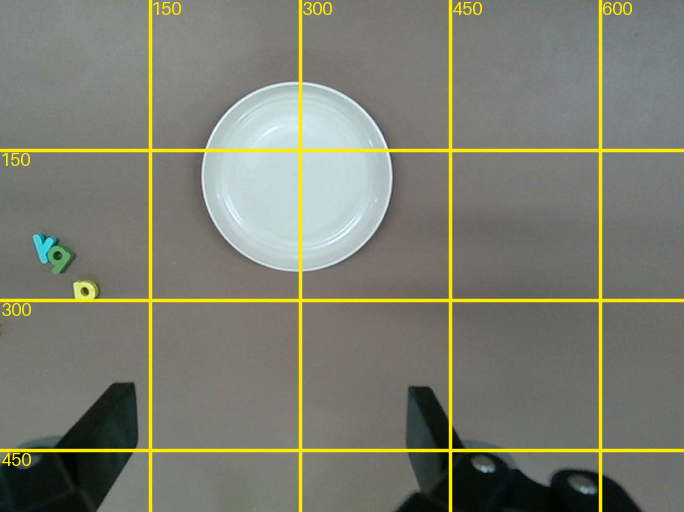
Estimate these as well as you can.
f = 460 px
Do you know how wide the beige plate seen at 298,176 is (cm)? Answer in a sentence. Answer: The true width of the beige plate seen at 298,176 is 19.9 centimetres.
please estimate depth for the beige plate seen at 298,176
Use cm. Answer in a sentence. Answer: The distance between the lens and the beige plate seen at 298,176 is 49.8 centimetres.
